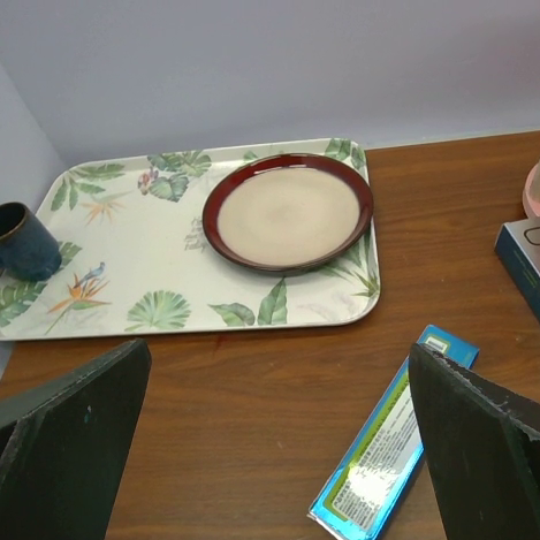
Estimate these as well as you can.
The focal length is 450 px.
required lateral move for the teal-blue carton at pixel (x=357, y=500) - right
the red-rimmed plate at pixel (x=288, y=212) offset from the jaw tips along pointing direction - 0.345 m
approach-axis distance from fingertips to the teal-blue carton at pixel (x=357, y=500) - 0.014 m
